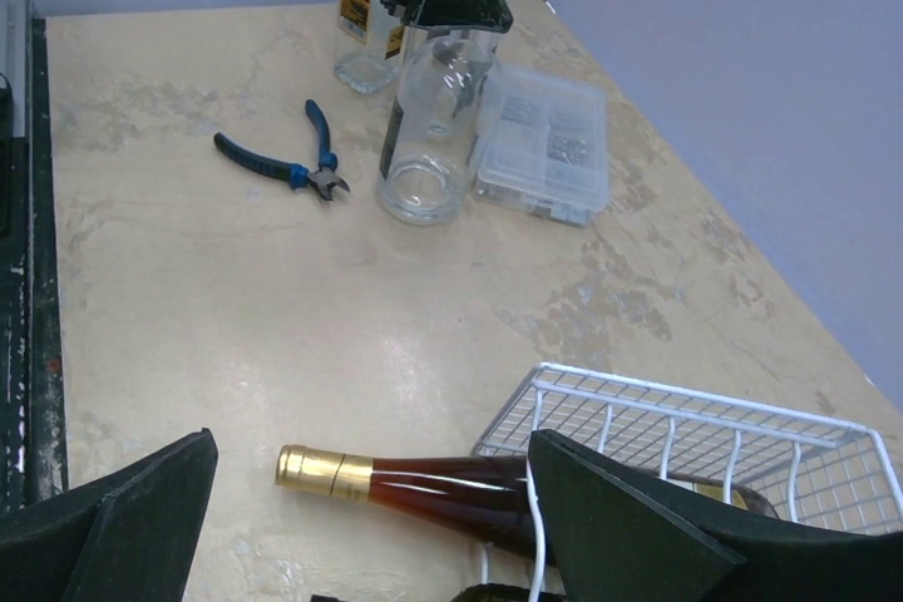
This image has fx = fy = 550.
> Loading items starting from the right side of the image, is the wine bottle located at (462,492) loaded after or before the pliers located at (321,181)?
before
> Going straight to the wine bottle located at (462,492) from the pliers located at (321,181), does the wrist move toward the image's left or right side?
right
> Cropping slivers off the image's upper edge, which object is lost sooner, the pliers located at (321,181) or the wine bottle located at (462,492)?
the pliers
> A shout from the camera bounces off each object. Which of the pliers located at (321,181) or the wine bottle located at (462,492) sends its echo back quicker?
the wine bottle
